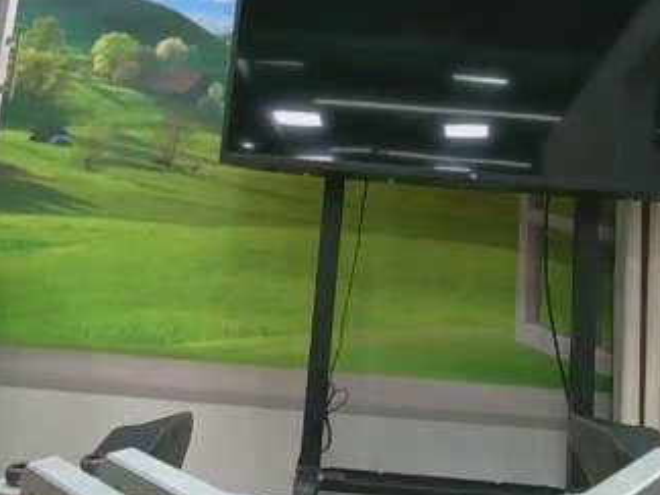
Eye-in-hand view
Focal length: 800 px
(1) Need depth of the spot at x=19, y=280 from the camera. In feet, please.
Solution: 5.6
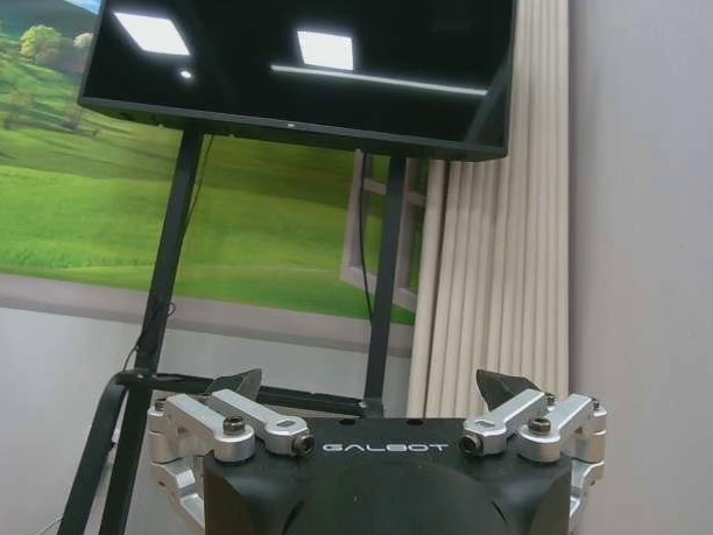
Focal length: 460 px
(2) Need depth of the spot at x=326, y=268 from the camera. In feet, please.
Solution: 3.9
